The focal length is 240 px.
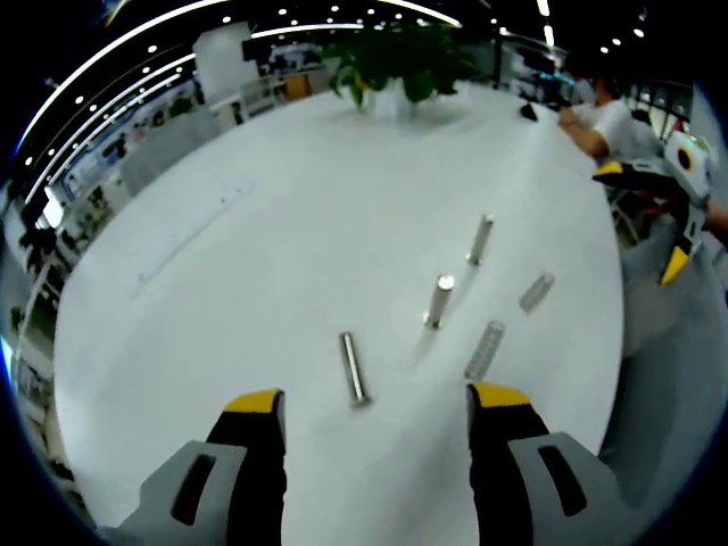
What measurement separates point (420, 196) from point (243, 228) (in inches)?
9.59

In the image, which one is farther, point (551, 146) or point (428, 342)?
point (551, 146)

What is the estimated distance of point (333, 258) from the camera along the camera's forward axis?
0.248m

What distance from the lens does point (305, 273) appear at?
239mm

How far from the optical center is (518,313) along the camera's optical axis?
0.644 ft

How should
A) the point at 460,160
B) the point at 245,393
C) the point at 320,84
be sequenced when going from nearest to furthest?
the point at 245,393 → the point at 460,160 → the point at 320,84

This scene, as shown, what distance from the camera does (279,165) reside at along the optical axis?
400mm

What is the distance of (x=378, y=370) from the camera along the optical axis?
17.8 centimetres

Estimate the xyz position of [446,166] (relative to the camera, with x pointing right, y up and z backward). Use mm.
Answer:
(124, 186, -356)

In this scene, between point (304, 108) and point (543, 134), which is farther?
point (304, 108)

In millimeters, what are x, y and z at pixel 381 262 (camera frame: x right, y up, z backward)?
(10, 17, -242)

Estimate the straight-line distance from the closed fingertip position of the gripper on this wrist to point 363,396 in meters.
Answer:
0.055

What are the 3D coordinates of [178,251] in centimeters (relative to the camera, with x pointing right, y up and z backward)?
(-29.8, 4.1, -28.3)

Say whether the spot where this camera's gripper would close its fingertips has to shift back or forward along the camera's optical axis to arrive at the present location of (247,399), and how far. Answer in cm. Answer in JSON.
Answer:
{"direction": "back", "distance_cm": 3.0}

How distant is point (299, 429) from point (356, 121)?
64.8 centimetres

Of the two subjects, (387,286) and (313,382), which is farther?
(387,286)

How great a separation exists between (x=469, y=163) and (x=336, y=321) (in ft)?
1.152

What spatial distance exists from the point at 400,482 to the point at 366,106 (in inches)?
28.86

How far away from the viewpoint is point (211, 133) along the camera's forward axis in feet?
2.124

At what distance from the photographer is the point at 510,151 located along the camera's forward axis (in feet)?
1.334

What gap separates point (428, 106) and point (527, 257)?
0.667 metres

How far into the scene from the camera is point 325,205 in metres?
0.305

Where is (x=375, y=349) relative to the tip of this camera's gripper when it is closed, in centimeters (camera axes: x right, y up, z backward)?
(0.0, 0.2, -7.3)

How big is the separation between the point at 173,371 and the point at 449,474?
272 mm

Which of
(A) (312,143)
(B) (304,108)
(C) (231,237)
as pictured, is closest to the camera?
(C) (231,237)

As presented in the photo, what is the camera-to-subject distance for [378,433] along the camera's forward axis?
14.9 cm

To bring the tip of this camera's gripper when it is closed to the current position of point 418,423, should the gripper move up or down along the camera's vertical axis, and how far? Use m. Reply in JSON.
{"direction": "down", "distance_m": 0.047}
